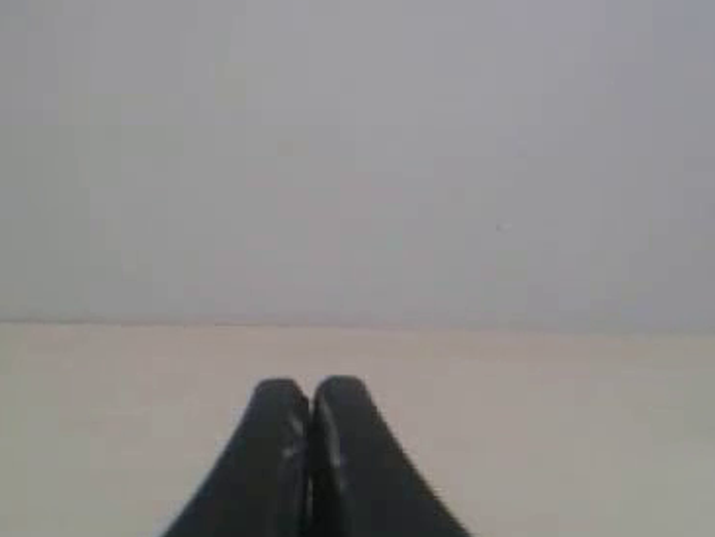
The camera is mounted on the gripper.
[INFO] camera-to-surface at x=708, y=487 distance: 22 inches.
[INFO] lens-to-surface at x=465, y=307 distance: 28 inches.
[INFO] the surface at x=385, y=371 observed depth: 26 inches.
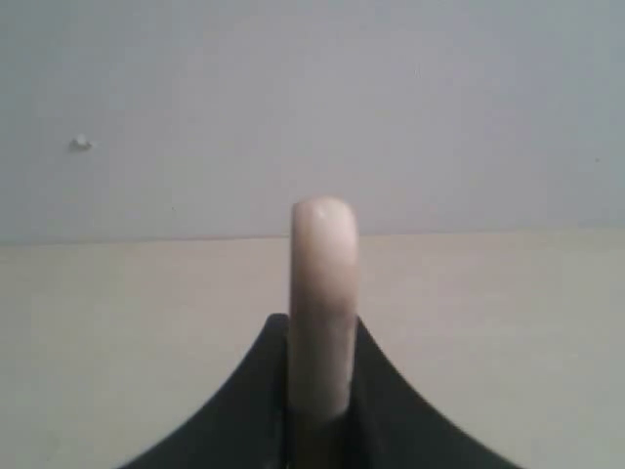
[INFO] camera-to-surface at x=220, y=196 distance: 21 inches.
[INFO] lens-to-surface at x=321, y=103 distance: 19 inches.
[INFO] the surface at x=228, y=321 observed depth: 17 inches.
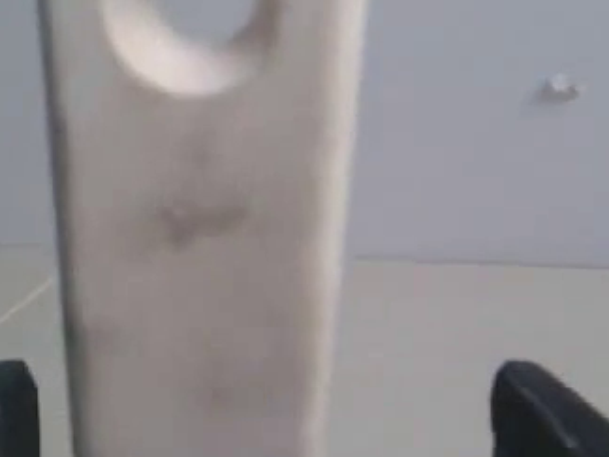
[INFO] camera-to-surface at x=401, y=358 distance: 23 inches.
[INFO] lens-to-surface at x=544, y=345 distance: 22 inches.
[INFO] the surface at x=399, y=160 observed depth: 25 inches.
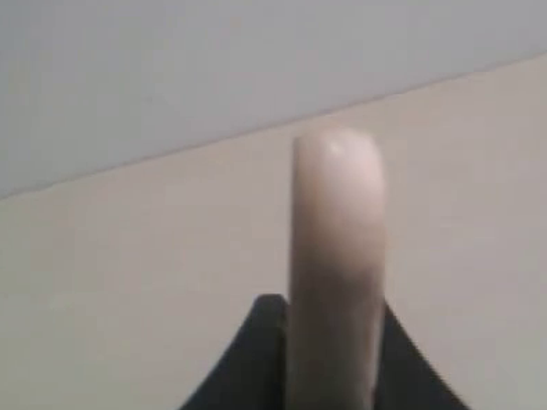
[INFO] camera-to-surface at x=459, y=382 distance: 12 inches.
[INFO] lens-to-surface at x=330, y=179 distance: 3 inches.
[INFO] the surface at x=442, y=31 observed depth: 18 inches.
